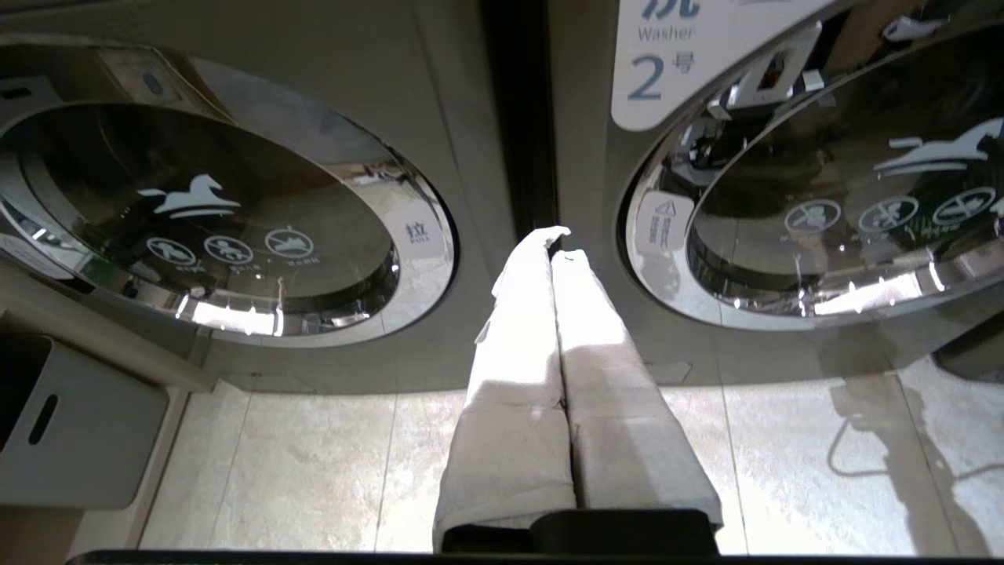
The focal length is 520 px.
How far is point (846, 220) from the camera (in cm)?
55.4
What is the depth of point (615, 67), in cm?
38.6
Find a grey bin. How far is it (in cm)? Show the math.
Location: (81, 414)
Edge pixels: (81, 508), (84, 355)
Size in the image = sqrt((84 - 81)**2 + (508 - 355)**2) = 153 px
Actual size ~ 28.1 cm
Depth = focal length * actual size / size in the image = 520 * 28.1 / 153 = 95.5 cm
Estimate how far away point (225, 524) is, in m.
1.065
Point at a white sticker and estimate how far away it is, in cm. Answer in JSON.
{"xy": [663, 210], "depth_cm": 53.6}
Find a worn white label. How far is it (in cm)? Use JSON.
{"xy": [47, 267], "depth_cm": 67.2}
